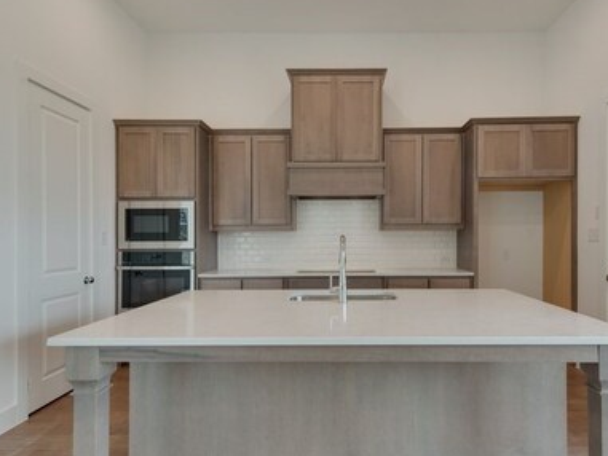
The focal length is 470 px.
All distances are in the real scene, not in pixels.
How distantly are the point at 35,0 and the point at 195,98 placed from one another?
180cm

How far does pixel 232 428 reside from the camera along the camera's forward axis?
2.11 m

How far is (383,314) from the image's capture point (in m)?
1.95

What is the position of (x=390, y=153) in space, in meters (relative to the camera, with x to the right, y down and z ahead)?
(0.85, -0.72, 4.51)

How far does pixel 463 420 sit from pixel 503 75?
396cm

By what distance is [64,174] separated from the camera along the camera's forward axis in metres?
3.69

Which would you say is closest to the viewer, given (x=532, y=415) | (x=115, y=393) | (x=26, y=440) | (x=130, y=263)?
(x=532, y=415)

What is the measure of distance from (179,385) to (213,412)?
19 cm

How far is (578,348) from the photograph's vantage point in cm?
149

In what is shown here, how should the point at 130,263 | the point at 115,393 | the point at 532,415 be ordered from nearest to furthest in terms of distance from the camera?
the point at 532,415
the point at 115,393
the point at 130,263

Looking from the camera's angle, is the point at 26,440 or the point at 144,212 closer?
the point at 26,440

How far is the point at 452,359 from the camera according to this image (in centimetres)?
151

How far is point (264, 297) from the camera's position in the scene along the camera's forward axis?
8.48 feet

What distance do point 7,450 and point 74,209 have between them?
1.75 m

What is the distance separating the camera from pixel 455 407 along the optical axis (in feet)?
6.59

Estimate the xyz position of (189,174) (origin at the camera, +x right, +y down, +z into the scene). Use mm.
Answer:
(-1034, -484, 4426)

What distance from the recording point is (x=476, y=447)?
2009 mm

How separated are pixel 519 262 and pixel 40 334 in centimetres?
425

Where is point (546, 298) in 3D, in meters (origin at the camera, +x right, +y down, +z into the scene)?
(2.49, 0.73, 4.57)

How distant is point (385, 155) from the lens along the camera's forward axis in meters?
4.51

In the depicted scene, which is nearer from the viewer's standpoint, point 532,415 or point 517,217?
point 532,415

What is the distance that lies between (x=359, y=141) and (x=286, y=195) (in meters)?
0.88

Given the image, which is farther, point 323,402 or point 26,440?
point 26,440
